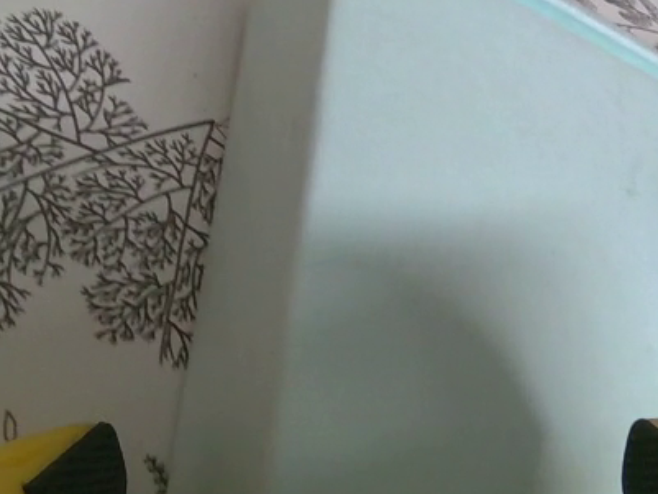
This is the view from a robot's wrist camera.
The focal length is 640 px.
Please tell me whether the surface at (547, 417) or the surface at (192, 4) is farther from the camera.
surface at (192, 4)

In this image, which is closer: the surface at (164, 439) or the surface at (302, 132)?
surface at (302, 132)

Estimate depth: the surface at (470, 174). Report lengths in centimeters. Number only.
10.4

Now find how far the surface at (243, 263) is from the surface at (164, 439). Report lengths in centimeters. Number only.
3.6

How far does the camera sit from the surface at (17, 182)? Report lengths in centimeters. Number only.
11.0

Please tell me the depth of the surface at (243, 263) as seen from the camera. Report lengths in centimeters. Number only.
10.4

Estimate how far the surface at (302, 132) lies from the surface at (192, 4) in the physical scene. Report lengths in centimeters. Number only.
5.6

